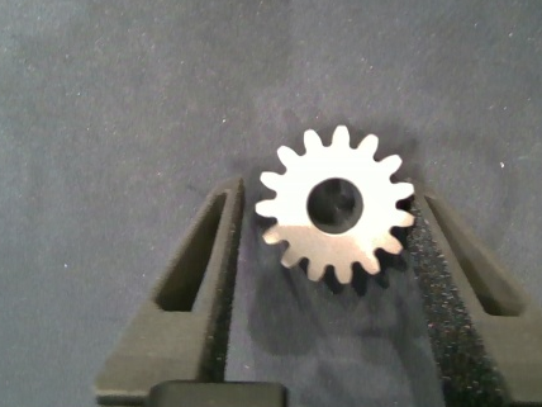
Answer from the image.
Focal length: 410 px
how far away is pixel x=156, y=230 from the camera in this shot
~14.1 centimeters.

Check: pixel x=171, y=140 nearer than 10 centimeters to camera?
No.

Can you tell how far pixel x=38, y=405 is from the camera?
~15.0 centimeters.

What's the range from the camera to pixel x=509, y=189?
~13.1 centimeters.

If you stretched a string from pixel x=38, y=405 straight to pixel x=27, y=157, how long would it be?
~8.9 centimeters.

Measure the straight-line distance from pixel x=156, y=230 to pixel x=509, y=189.
~11.8 centimeters.

depth of pixel x=242, y=75
~13.3 centimeters.

